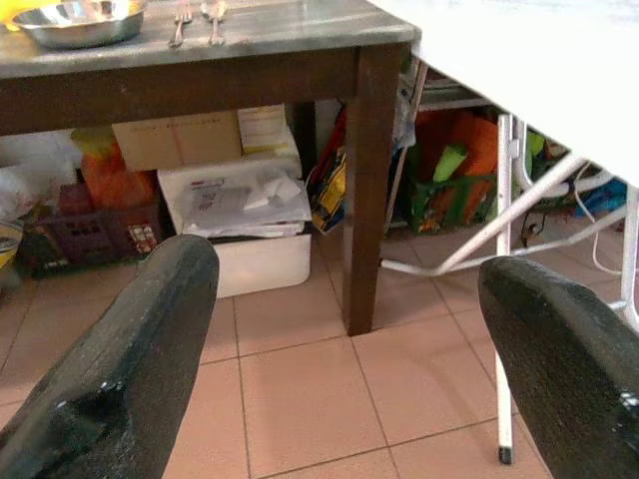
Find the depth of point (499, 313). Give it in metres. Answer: 0.092 metres
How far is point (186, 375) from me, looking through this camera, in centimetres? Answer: 7.9 centimetres
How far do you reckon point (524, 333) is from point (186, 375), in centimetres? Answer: 6.8 centimetres
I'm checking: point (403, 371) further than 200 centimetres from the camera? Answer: No
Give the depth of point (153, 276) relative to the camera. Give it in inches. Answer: 3.0 inches
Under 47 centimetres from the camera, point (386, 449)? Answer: No
